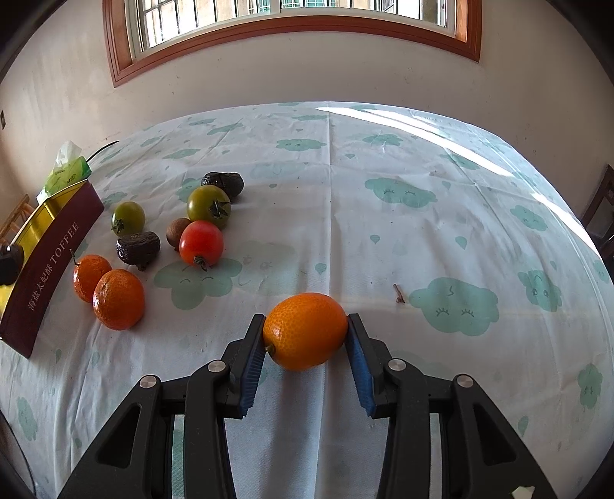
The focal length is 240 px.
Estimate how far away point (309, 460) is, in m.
0.081
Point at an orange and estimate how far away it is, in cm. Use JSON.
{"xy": [306, 328], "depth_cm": 9.6}
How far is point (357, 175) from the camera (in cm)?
22.7
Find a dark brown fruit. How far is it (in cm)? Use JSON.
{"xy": [139, 250], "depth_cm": 14.5}
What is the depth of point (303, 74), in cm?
64.1
